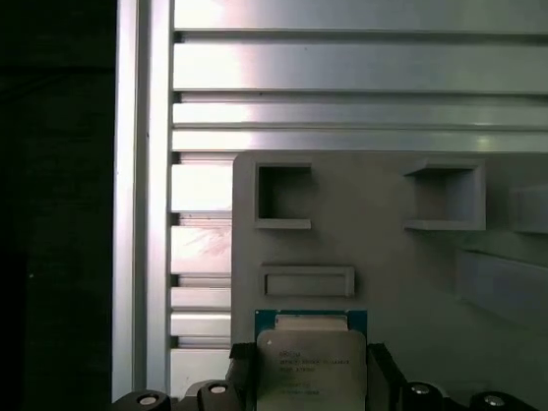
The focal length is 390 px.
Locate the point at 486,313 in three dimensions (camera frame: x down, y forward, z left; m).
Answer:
(0.068, 0.242, -0.135)

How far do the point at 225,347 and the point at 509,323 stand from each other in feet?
0.596

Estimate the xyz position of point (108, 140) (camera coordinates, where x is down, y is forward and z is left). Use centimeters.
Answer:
(-18.4, 110.7, 46.4)

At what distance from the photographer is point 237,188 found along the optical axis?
249mm

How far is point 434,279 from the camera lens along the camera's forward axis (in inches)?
9.56

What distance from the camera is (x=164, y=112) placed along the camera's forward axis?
25.6 centimetres

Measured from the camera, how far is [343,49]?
253mm

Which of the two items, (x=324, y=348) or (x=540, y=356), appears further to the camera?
(x=540, y=356)

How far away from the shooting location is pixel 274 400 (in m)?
0.150

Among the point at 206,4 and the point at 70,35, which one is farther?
the point at 70,35

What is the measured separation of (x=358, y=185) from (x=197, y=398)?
0.551 feet

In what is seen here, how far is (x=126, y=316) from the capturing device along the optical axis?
0.255 metres

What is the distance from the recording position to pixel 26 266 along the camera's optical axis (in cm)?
110.4

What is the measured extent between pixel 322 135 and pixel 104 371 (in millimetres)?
1098

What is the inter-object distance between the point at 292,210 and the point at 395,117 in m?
0.091

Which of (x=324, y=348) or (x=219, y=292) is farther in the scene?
(x=219, y=292)

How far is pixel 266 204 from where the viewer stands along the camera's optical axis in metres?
0.235

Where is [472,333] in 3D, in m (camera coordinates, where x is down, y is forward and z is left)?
(0.081, 0.242, -0.126)

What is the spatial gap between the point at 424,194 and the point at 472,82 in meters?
0.082

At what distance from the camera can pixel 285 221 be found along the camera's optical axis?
0.681ft

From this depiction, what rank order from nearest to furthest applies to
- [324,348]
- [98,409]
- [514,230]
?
[324,348]
[514,230]
[98,409]

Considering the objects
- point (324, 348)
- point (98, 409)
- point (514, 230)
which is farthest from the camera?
point (98, 409)

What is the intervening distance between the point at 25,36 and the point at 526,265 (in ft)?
4.448
